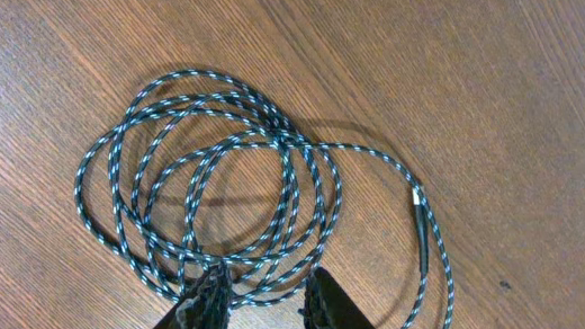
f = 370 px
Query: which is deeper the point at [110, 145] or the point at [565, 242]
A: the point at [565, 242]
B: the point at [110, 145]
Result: A
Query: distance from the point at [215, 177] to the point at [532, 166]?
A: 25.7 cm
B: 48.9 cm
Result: A
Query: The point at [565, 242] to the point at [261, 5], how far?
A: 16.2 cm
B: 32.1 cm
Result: B
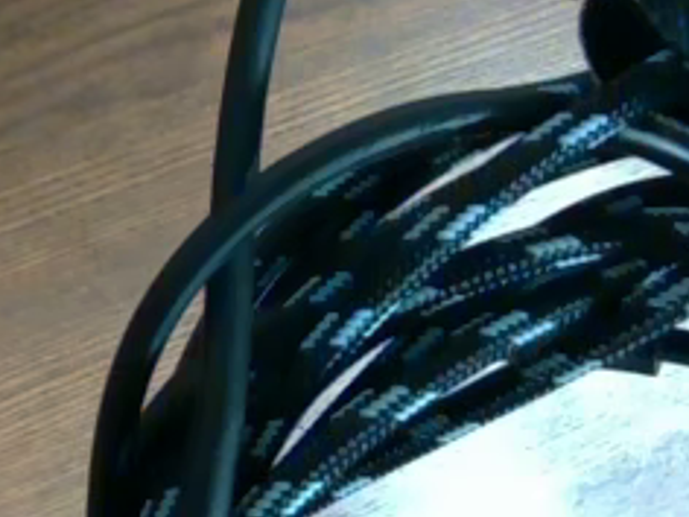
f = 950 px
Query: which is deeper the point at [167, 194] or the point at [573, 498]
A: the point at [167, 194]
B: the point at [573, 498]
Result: B
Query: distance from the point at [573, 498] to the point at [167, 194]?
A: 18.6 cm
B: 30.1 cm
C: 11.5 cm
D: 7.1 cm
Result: A
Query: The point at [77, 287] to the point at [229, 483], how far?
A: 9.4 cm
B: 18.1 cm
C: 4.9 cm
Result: B
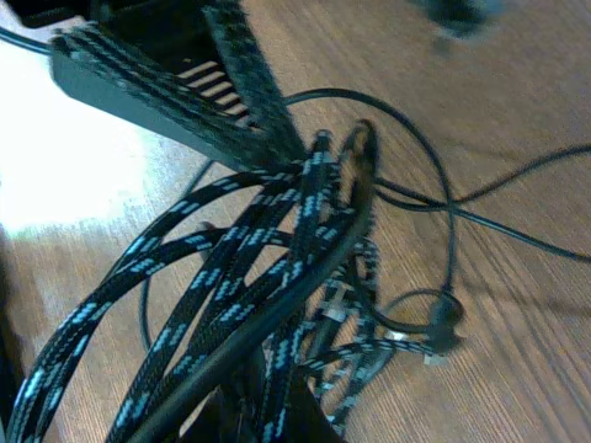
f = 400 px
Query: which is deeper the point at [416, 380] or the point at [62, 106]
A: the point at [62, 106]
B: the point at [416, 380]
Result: A
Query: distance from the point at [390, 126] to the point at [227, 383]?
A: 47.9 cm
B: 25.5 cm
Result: B
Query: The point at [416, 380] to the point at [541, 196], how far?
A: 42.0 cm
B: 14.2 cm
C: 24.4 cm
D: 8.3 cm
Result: B
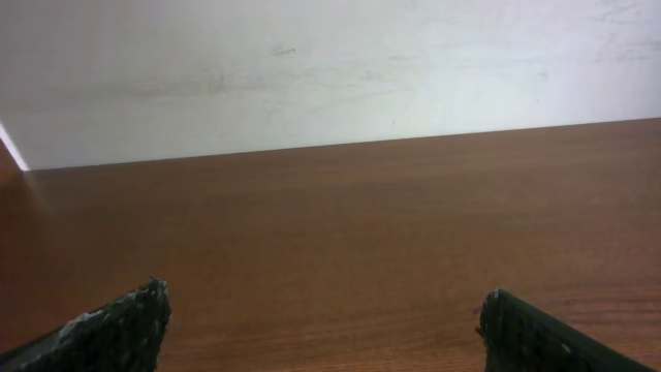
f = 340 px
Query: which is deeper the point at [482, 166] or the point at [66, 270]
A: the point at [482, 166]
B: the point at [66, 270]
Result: A
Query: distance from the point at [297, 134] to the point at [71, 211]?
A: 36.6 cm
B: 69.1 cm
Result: A
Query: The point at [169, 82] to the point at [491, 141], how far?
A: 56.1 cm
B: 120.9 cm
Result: A
